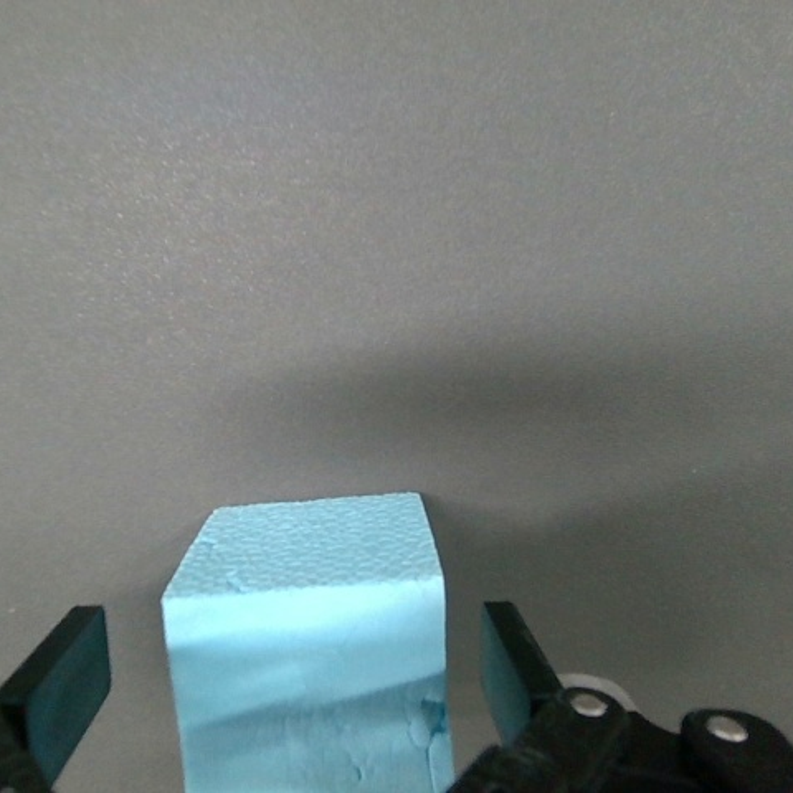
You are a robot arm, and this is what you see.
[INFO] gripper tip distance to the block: 2 inches
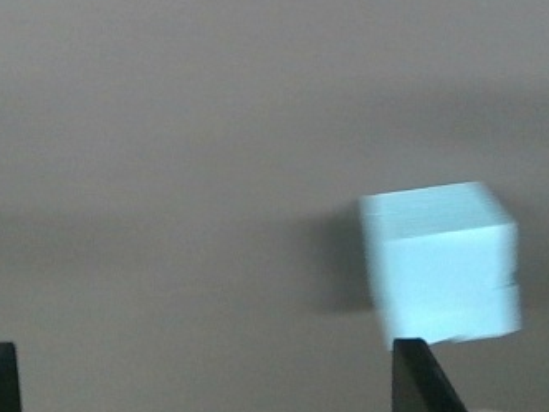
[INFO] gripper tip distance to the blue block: 7 inches
